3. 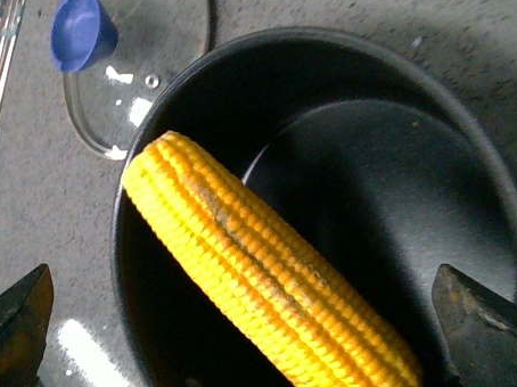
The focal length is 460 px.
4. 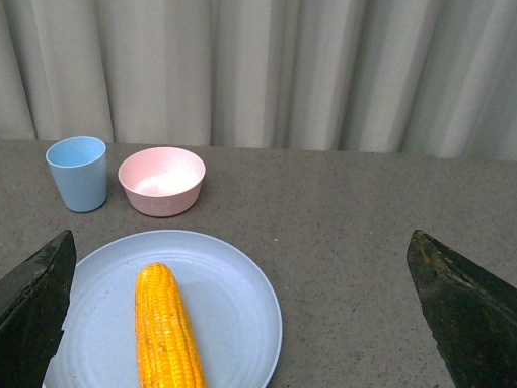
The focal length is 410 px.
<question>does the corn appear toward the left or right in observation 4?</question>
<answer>left</answer>
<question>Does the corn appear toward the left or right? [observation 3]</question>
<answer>right</answer>
